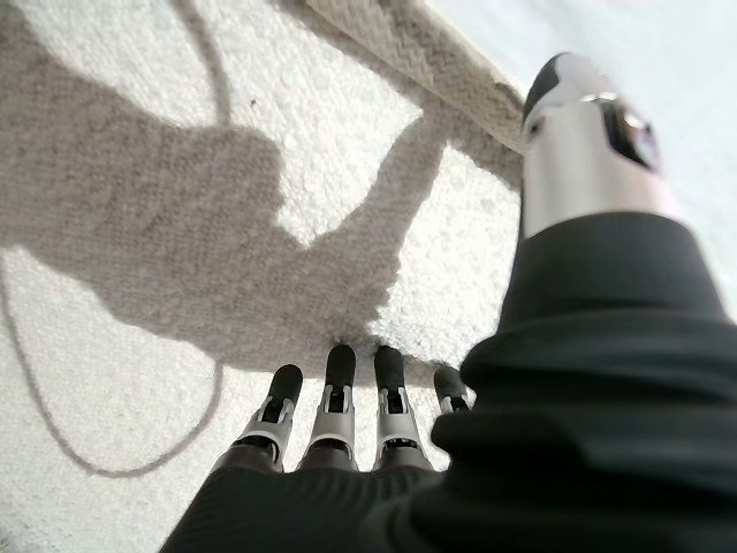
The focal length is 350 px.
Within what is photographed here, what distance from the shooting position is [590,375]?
0.164 feet

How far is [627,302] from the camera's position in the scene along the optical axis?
0.05 m

